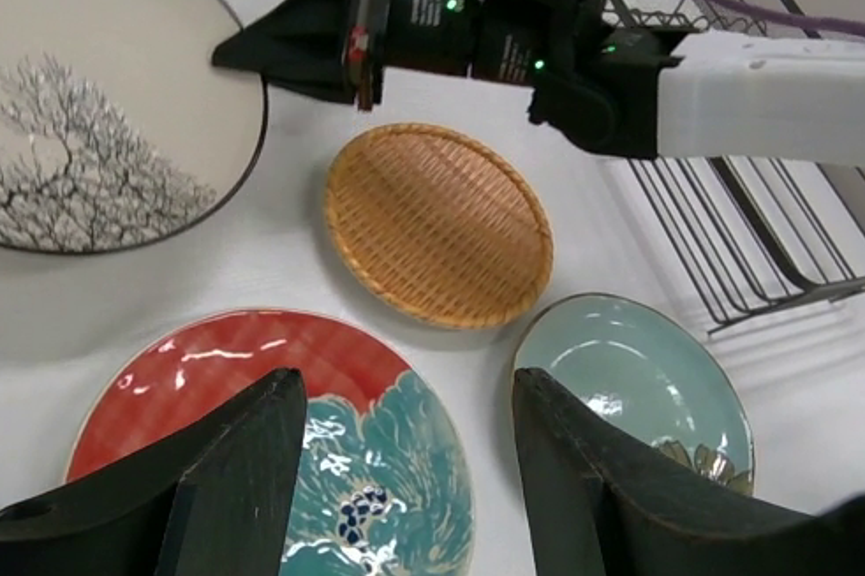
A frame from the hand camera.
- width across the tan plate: 17.5 centimetres
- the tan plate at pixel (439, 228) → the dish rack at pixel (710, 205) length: 30.6 centimetres
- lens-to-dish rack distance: 66.1 centimetres
